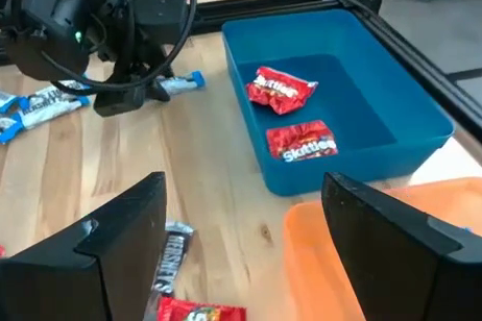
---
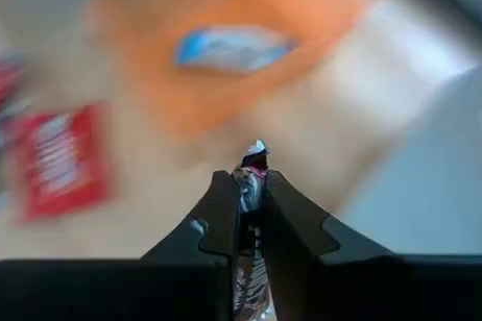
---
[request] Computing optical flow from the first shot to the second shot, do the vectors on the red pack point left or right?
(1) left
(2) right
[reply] 1
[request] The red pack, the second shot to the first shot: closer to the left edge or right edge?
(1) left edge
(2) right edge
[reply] 2
